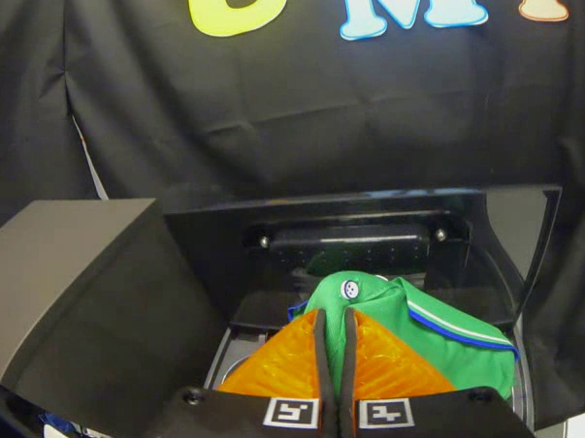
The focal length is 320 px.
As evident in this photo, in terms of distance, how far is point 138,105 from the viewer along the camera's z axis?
828 millimetres

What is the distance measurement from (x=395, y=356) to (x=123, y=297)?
0.28 meters

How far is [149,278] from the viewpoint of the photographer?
32.3cm

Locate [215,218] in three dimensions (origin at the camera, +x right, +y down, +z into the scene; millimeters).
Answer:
(-73, 1, 296)

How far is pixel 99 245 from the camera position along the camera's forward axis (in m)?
0.28

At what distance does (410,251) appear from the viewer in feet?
0.83

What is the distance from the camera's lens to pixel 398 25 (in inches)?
22.30

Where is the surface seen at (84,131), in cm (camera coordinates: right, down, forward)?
(-70.1, -29.8, 84.9)

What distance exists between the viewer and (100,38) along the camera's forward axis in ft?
2.30

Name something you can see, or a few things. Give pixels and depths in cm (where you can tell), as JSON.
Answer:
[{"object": "grey box", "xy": [52, 291]}, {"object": "washing machine", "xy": [256, 329], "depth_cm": 43.5}, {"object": "green garment", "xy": [436, 329]}, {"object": "lid", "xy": [392, 233], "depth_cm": 24.7}]

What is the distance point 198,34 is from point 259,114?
32.5cm

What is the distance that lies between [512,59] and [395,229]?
679 millimetres

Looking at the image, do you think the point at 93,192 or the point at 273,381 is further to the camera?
the point at 93,192

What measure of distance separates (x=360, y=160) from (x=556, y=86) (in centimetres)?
59.2

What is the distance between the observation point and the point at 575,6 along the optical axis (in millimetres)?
367

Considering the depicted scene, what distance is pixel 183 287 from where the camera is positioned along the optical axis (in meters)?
0.38

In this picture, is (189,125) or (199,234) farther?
(189,125)

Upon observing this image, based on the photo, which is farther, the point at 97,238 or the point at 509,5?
the point at 509,5
